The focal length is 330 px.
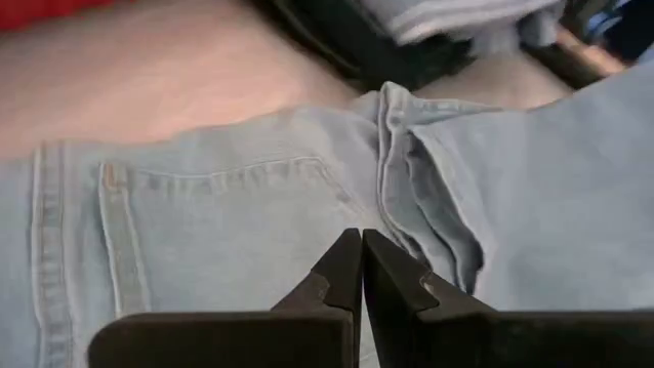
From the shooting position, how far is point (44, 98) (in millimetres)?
253

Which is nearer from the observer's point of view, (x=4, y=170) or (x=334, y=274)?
(x=334, y=274)

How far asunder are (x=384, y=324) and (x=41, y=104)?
302mm

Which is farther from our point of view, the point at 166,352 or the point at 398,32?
the point at 398,32

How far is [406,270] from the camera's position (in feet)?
0.244

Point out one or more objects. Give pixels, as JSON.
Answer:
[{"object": "back pocket", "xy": [214, 204]}]

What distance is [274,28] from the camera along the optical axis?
36.6 centimetres

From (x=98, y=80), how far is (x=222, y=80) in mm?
101

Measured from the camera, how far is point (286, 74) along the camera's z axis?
1.132ft

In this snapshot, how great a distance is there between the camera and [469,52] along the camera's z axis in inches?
14.28

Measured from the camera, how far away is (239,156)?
26.4cm

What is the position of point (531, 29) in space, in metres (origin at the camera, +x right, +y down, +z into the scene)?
(0.229, -0.173, 0.368)

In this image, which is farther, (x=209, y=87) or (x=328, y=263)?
(x=209, y=87)

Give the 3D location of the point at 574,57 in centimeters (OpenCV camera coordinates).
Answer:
(36.5, -18.6, 48.3)

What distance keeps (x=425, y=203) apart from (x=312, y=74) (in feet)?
0.596

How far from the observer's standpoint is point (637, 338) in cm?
3.5

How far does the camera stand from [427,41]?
32.6 cm

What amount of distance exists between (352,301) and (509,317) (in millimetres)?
32
